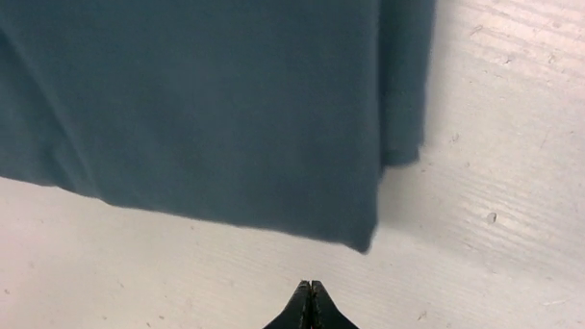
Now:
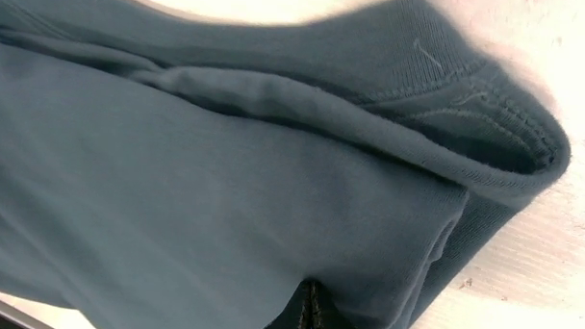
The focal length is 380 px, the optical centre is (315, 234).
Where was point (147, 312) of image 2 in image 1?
out of view
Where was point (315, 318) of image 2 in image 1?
on the gripper
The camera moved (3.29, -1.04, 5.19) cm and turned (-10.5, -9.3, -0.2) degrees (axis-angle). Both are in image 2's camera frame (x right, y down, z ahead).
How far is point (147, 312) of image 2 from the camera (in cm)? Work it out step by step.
Match in image 1: out of view, so can't triangulate
Estimated depth ≈ 21.1 cm
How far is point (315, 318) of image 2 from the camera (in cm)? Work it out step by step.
Match in image 1: it moves with the camera, so can't triangulate
Estimated depth ≈ 10.5 cm
